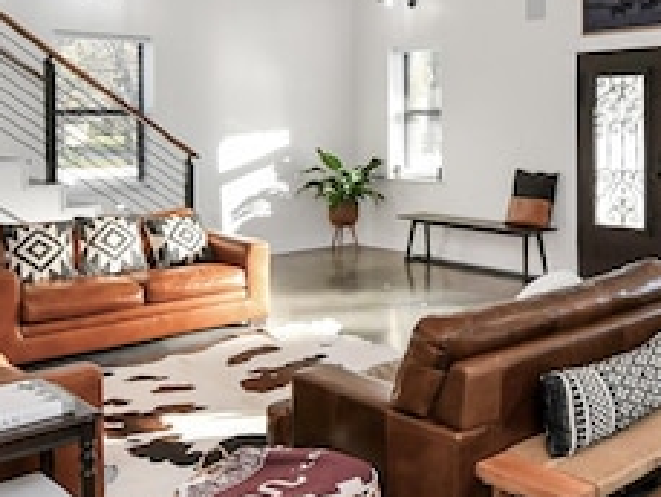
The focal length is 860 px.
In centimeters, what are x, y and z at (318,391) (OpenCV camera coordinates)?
(-2, 47, 310)

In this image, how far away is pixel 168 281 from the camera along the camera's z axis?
6.04 meters

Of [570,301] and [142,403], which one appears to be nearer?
[570,301]

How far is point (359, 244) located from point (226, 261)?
3.51 meters

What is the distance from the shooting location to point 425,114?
29.8 ft

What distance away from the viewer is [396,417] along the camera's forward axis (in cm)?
270

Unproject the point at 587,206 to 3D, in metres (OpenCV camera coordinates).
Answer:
(2.24, -0.36, 7.29)

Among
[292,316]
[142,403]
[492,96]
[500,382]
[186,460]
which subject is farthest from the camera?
[492,96]

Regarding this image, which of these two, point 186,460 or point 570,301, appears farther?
point 186,460

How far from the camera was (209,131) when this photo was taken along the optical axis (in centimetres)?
887

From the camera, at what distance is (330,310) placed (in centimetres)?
670

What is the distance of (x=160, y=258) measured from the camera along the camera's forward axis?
647 cm

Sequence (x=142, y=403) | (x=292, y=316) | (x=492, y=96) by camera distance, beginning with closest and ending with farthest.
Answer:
(x=142, y=403)
(x=292, y=316)
(x=492, y=96)

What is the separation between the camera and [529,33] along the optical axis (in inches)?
300

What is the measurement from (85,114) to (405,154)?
3196 mm

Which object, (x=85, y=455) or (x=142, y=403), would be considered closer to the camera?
(x=85, y=455)

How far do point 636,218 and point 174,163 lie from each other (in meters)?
4.34

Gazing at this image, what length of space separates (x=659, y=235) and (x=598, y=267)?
27.4 inches

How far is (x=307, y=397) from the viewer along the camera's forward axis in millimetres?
3169

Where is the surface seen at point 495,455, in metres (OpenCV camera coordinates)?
(0.49, 0.59, 2.56)

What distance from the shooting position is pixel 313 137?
9.56 metres

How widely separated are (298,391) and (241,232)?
6.07m

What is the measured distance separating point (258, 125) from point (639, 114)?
405 centimetres
